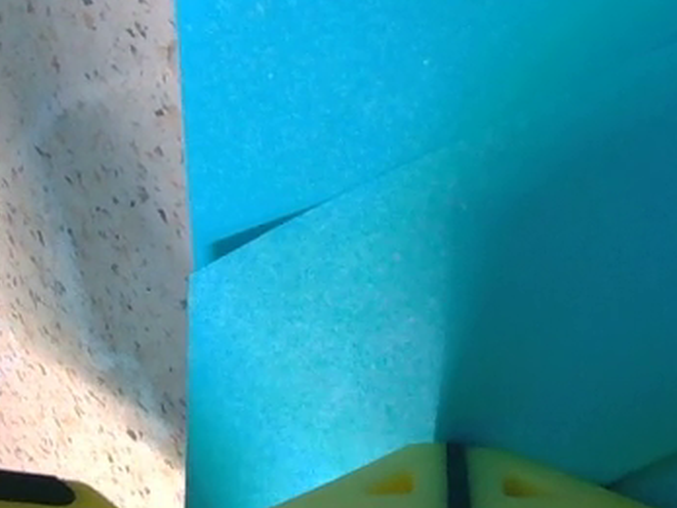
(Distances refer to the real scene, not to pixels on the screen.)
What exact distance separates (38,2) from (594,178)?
107 millimetres

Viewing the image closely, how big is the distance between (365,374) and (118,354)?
3.44 inches

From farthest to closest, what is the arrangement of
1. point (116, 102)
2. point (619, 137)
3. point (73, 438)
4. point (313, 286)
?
point (73, 438), point (116, 102), point (313, 286), point (619, 137)

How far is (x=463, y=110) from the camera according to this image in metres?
0.072

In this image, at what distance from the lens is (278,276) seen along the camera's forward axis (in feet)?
0.346

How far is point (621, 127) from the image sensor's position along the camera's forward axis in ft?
0.197

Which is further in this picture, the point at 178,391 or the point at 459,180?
the point at 178,391

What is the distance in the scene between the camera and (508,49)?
6.6 cm

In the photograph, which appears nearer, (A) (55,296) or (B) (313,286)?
(B) (313,286)

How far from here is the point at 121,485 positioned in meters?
0.203

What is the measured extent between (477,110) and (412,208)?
0.58 inches

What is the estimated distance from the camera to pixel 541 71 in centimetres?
6.4

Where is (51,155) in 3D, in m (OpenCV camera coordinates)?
(-0.055, -0.019, 0.155)

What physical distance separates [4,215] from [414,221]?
0.454 ft

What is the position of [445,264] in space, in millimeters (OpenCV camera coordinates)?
(11, 1, 81)

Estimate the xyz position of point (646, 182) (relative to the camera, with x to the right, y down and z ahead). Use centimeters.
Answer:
(2.5, -0.6, 6.0)

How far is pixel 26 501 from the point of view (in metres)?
0.133

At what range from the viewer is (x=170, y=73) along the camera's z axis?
4.37 inches

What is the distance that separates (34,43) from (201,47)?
0.057 m

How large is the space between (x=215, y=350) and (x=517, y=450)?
2.27 inches

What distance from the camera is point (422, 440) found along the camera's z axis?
0.309 ft

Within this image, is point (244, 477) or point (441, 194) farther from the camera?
point (244, 477)

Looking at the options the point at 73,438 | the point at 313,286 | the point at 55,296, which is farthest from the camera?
the point at 73,438
